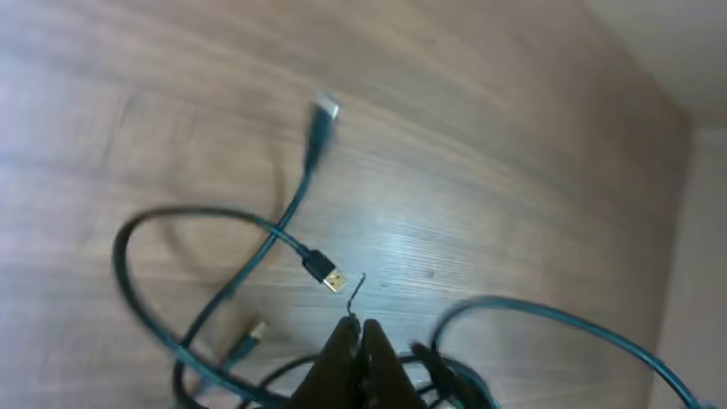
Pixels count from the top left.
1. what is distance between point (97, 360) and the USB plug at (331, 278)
154 mm.
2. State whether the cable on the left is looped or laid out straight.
Looped
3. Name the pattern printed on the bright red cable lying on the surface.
The cable isn't bright red; it is a dark, bluish-green colour, with no clear printed pattern.
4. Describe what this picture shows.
Dark cables with metal-tipped connectors lie loosely looped on a brownish wood-look surface, with black gripper tips at the bottom edge.
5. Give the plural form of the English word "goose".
Geese
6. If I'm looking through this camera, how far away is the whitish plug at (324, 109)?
277 mm.
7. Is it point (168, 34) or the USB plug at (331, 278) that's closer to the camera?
Point (168, 34).
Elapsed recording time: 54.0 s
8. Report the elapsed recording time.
The elapsed recording time is 54.0 s.
